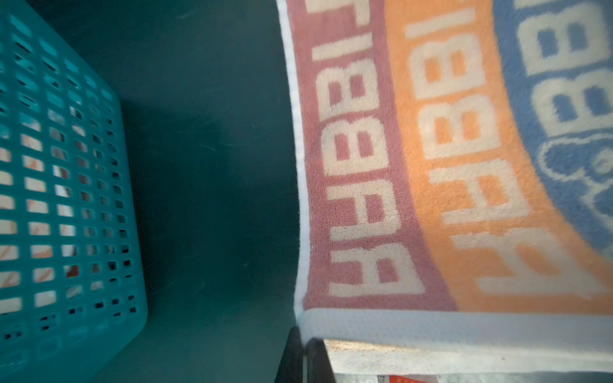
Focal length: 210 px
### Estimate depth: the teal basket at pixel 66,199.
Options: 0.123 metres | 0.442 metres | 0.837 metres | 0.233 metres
0.123 metres

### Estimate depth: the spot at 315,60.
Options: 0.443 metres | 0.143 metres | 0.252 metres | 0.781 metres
0.143 metres

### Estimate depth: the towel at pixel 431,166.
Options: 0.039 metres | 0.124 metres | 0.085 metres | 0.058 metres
0.124 metres

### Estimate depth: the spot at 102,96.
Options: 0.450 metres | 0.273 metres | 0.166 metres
0.166 metres

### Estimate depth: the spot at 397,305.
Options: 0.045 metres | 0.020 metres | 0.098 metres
0.098 metres

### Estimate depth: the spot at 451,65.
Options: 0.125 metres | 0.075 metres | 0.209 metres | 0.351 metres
0.125 metres

